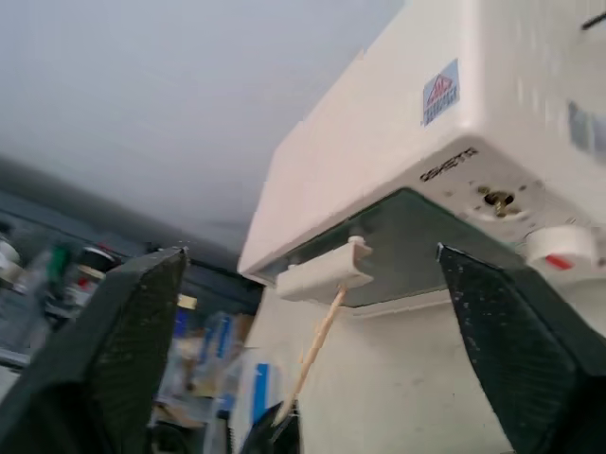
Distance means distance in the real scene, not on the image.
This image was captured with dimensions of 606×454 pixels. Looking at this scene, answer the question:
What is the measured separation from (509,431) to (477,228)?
0.569 feet

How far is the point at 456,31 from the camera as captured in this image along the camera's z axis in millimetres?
195

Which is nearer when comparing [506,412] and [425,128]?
[506,412]

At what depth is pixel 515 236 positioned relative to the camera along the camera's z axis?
226mm

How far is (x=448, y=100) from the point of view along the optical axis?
0.596 ft

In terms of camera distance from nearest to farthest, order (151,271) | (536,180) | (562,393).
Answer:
(562,393)
(151,271)
(536,180)

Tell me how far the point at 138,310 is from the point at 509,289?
0.072 meters

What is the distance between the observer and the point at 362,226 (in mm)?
260

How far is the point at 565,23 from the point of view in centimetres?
24.5

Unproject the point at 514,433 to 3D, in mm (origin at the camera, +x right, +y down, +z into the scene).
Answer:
(42, 40, 71)

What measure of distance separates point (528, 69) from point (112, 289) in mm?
224

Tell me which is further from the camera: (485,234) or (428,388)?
(428,388)

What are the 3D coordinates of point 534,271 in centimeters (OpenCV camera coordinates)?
(4.9, 1.0, 7.7)

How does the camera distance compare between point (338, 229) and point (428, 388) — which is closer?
point (338, 229)

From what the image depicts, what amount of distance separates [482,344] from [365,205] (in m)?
0.160

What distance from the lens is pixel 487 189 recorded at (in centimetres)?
19.8

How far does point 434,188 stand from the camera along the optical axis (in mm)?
206

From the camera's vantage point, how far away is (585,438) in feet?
0.194

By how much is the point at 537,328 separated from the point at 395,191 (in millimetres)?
158

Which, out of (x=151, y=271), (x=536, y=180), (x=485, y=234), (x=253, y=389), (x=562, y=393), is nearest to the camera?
(x=562, y=393)

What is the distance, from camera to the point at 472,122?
167 mm

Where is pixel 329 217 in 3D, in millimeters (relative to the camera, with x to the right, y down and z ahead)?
(23, -6, 263)

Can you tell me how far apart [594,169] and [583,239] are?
0.038 m
